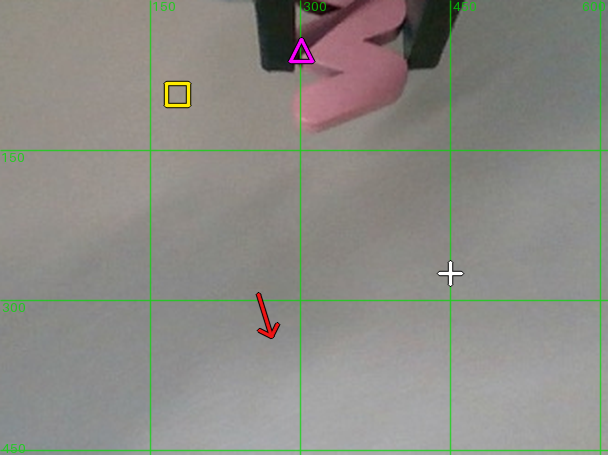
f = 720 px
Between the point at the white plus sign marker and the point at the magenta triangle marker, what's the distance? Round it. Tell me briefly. Around 0.09 m.
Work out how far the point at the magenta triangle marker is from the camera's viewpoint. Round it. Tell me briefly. 0.15 m.
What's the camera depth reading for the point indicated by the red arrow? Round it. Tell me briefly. Looks like 0.22 m.
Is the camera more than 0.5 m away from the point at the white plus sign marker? No.
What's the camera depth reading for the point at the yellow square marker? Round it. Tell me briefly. Somewhere near 0.24 m.
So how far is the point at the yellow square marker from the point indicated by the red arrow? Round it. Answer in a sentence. I get 0.09 m.
